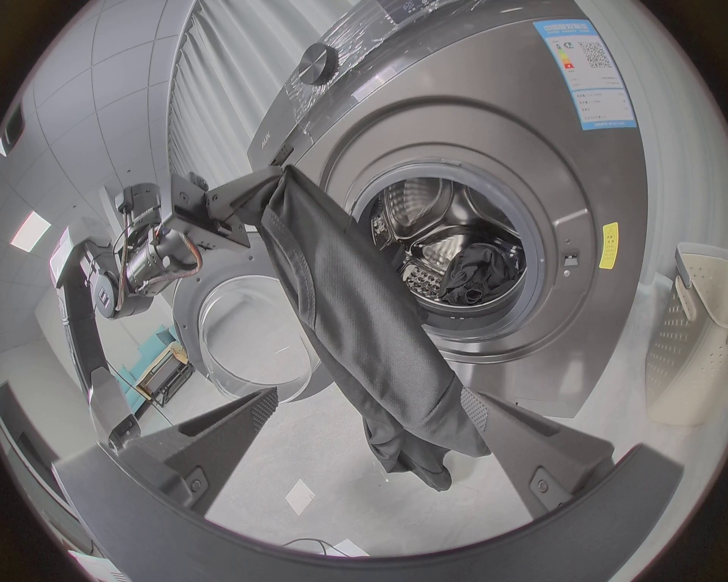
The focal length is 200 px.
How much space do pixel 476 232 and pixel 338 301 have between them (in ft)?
1.602

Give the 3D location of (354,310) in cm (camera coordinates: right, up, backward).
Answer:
(-0.9, -1.7, -16.9)

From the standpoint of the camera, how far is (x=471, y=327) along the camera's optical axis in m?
0.342

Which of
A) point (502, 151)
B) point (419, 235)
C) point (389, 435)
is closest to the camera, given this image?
point (502, 151)

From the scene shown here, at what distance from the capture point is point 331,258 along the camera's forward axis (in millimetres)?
163

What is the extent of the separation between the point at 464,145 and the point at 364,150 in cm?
13.3

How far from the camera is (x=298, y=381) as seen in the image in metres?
0.461

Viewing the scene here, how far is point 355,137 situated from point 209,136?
1.931 meters

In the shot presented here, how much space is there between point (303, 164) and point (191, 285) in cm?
33.2

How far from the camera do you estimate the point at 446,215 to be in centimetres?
50.5

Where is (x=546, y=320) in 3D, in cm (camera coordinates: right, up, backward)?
(26.6, -4.5, -22.4)

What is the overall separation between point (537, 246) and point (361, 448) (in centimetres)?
69.5

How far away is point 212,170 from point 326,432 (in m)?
2.275

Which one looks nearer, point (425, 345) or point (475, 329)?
point (425, 345)

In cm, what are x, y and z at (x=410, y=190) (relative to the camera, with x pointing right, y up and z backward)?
(13.3, 29.4, -53.7)

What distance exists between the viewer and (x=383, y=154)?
230 millimetres

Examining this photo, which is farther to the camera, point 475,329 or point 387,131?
point 475,329

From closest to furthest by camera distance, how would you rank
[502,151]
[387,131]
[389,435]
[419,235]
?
[502,151]
[387,131]
[389,435]
[419,235]

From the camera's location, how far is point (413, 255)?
677mm

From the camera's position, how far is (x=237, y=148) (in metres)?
1.035

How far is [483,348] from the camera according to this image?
13.12 inches

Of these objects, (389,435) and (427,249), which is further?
(427,249)

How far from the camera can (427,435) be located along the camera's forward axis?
17.2 centimetres
